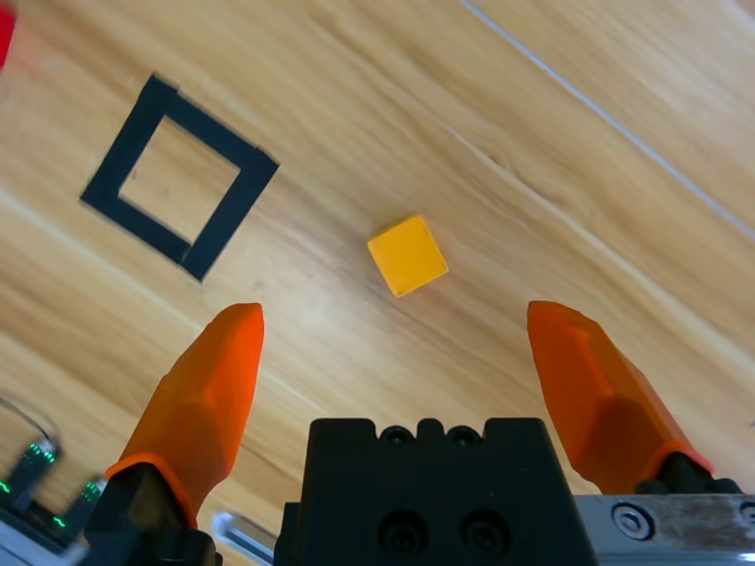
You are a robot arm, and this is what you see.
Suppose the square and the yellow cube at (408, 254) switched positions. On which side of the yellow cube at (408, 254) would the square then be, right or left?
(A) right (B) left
A
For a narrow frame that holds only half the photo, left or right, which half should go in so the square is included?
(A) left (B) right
A
